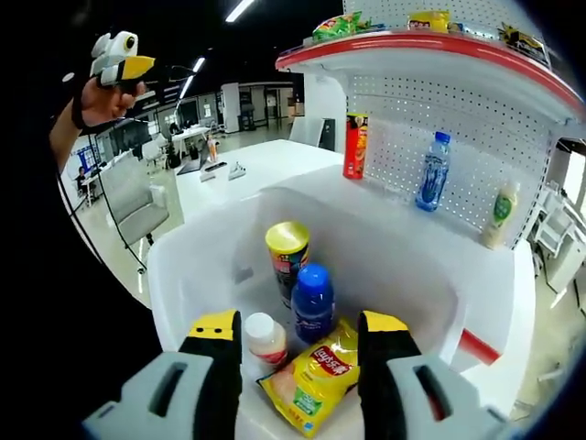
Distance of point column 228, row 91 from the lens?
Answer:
About 5322 mm
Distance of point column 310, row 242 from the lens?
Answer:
About 370 mm
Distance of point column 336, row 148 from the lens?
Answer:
About 3059 mm
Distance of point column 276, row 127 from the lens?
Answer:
About 6375 mm
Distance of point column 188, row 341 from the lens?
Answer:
About 62 mm
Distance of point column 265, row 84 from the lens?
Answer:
About 5760 mm
